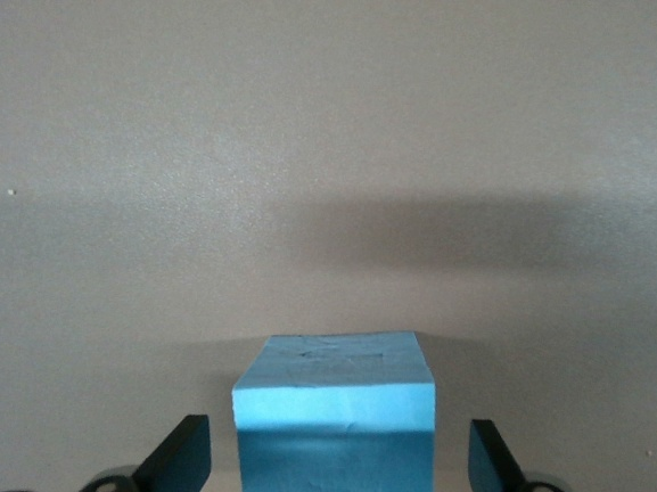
Measured at the fingertips, my distance to the blue block is 4.1 centimetres.
